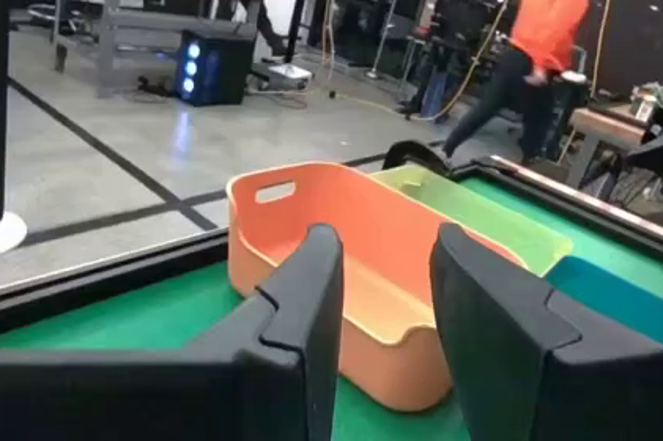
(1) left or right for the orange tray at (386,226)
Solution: right
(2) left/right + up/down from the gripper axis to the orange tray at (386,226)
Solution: 32 mm right, 148 mm down
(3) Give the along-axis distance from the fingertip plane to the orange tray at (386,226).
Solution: about 304 mm
